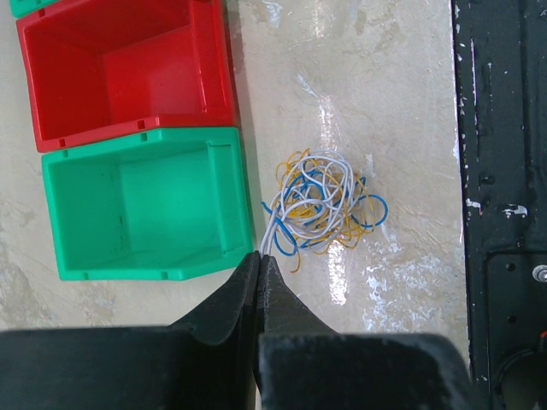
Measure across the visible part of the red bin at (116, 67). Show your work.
Real size ~ 18.1 cm
Opposite edges: (28, 79), (226, 52)
Size in pixels = sqrt((226 - 28)**2 + (79 - 52)**2) = 200 px
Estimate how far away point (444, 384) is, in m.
0.03
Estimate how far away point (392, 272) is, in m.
0.28
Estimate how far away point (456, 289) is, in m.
0.27
